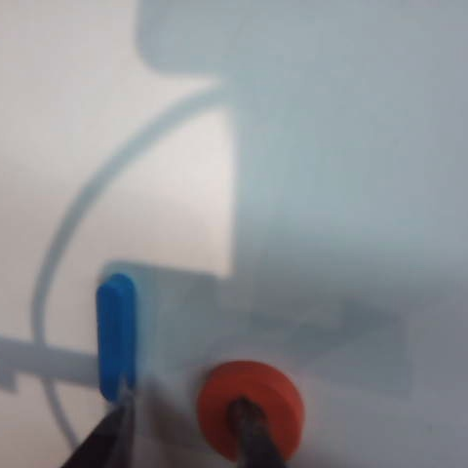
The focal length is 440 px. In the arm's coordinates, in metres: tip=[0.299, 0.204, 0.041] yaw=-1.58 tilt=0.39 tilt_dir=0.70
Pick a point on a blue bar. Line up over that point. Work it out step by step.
Blue bar: pixel (115, 334)
Going straight down, the gripper lands at: (190, 396)
Gap right in the image ≈ -0.018 m
Gap up in the image ≈ 0.013 m
Image right, in the arm's axes = (cos(yaw), sin(yaw)) = (cos(-1.58), sin(-1.58)) = (-0.009, -1.000)
Image up, in the arm's axes = (-sin(yaw), cos(yaw)) = (1.000, -0.009)
Move = gap right × image right + gap up × image up = -0.018 × (-0.009, -1.000) + 0.013 × (1.000, -0.009) = (0.013, 0.018) m
New position = tip + move = (0.299, 0.204) + (0.013, 0.018) = (0.312, 0.222) m
Length of the move = √(0.013² + 0.018²) = 0.022 m
Already lined up (within 0.02 m)? 0.022 ≥ 0.02, so no
